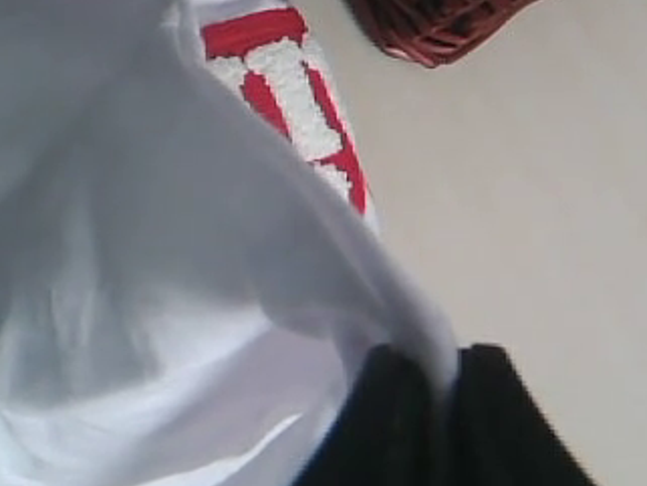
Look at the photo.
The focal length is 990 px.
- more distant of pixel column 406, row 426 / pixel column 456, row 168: pixel column 456, row 168
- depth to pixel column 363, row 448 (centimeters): 9.3
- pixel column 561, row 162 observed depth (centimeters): 46.6
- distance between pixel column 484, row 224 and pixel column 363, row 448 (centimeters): 35.7
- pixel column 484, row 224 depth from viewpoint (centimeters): 44.3
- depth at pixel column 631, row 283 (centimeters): 45.9
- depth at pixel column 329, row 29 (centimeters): 44.4
